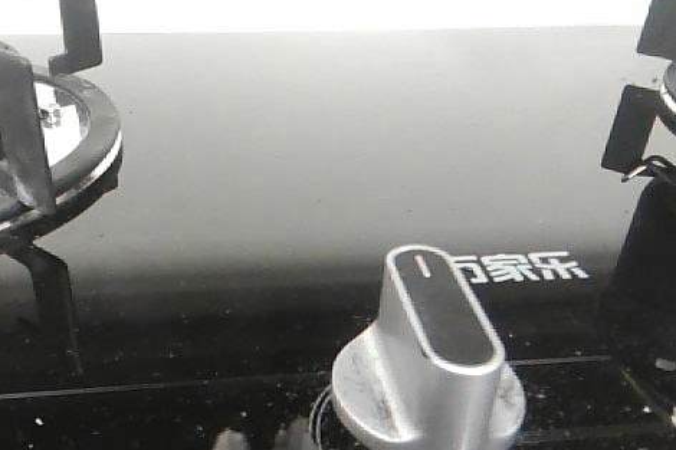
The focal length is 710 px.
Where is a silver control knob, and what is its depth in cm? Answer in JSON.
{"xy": [432, 365], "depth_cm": 13.9}
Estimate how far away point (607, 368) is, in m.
0.201
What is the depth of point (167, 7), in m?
0.560
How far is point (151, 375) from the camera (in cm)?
19.5
